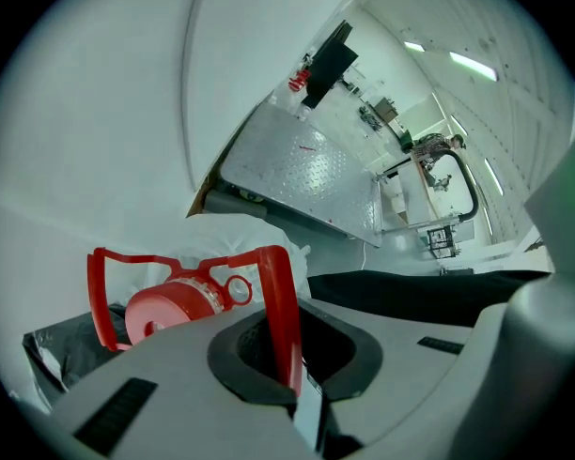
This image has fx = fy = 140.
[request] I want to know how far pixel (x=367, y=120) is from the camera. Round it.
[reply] 295 cm
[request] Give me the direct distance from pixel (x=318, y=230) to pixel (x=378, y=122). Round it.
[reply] 424 cm
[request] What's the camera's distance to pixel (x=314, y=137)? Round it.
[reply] 78 cm
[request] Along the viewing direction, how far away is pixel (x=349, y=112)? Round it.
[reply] 254 cm
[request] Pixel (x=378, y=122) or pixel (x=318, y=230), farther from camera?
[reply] pixel (x=378, y=122)
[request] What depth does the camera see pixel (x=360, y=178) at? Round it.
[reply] 92 cm
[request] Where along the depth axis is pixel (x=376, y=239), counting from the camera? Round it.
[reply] 88 cm
